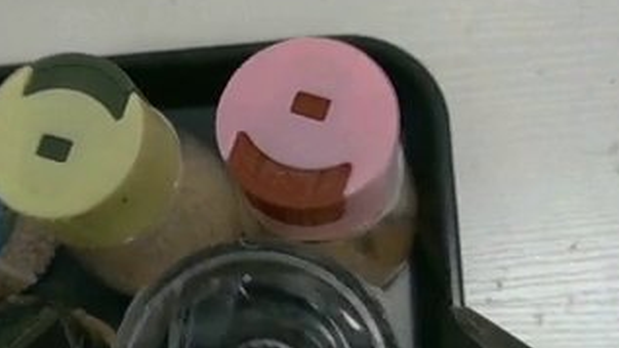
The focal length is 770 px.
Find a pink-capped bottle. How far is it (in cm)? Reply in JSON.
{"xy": [309, 147], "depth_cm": 19.2}
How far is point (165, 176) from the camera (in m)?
0.216
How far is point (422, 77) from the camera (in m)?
0.282
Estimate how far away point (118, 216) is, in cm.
20.8
